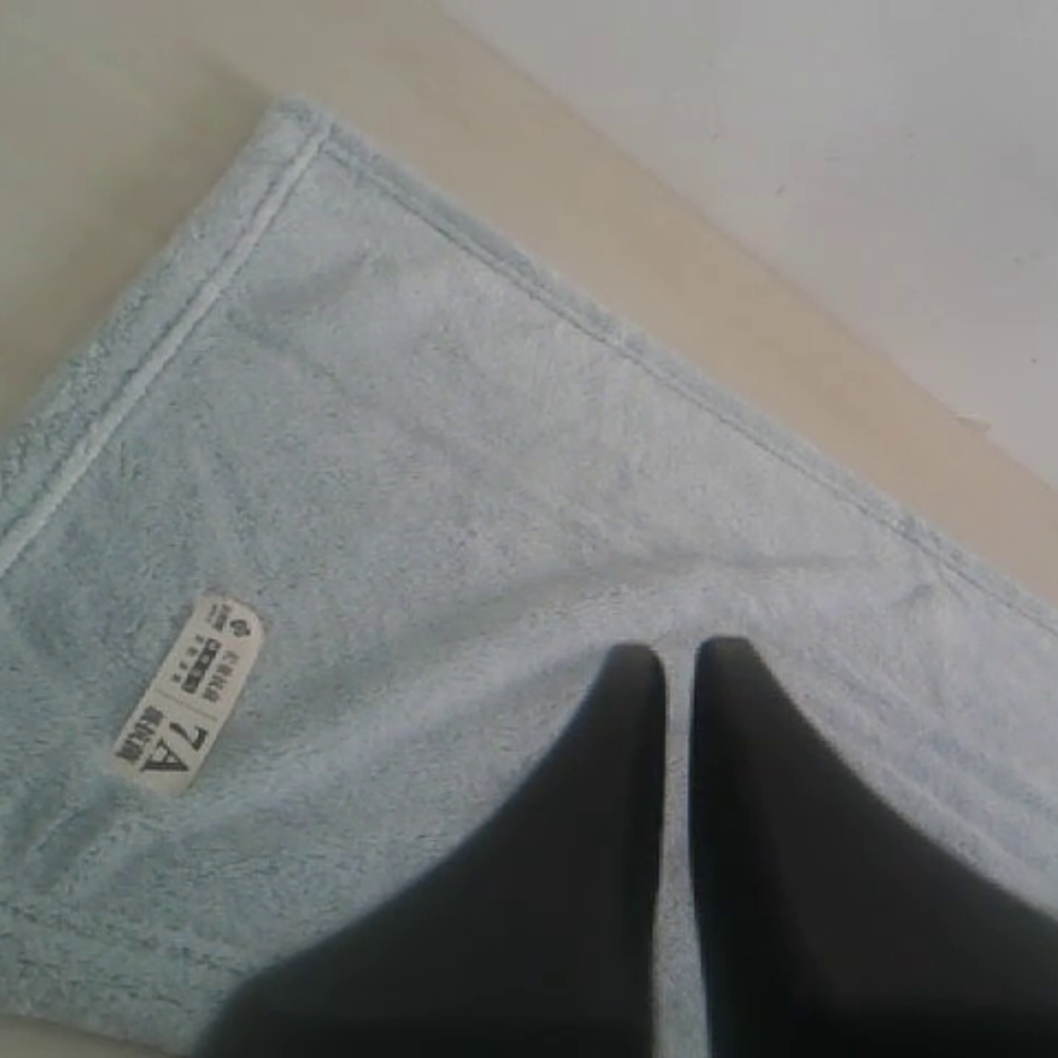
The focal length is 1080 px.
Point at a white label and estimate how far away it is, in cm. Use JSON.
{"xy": [188, 715], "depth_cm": 28.0}
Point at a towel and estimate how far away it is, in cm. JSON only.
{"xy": [488, 508], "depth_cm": 39.7}
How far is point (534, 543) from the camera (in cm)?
40.1
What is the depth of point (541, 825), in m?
0.078
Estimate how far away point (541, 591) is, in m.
0.388
